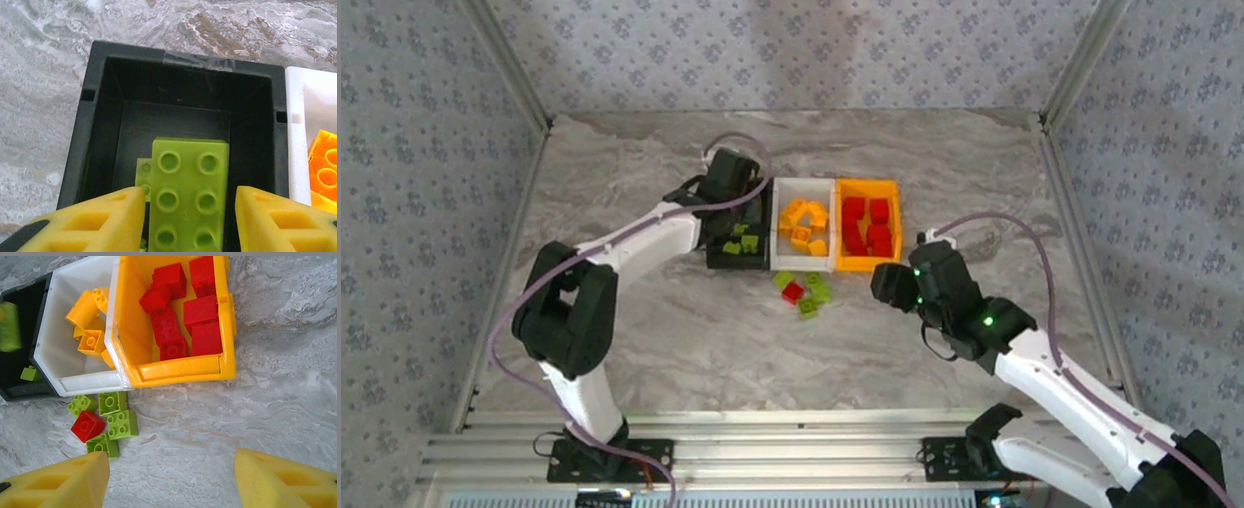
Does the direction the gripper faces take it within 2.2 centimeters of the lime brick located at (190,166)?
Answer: yes
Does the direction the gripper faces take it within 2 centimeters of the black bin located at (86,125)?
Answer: no
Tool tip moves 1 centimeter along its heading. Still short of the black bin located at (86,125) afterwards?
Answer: yes
